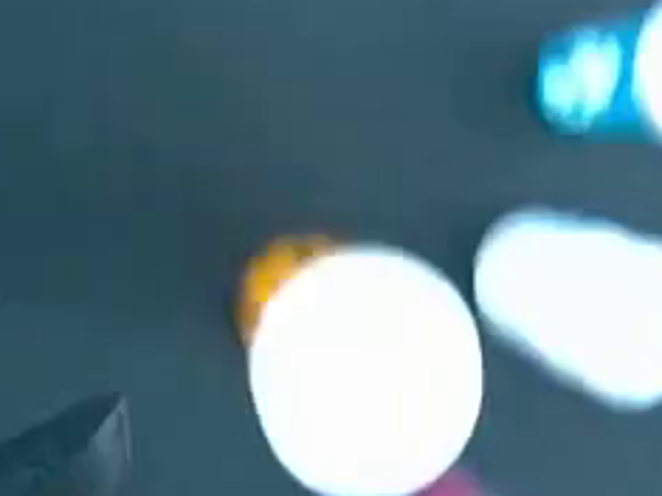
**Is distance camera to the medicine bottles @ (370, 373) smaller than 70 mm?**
no

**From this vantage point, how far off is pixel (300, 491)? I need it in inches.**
10.7

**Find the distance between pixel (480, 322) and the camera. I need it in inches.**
10.3

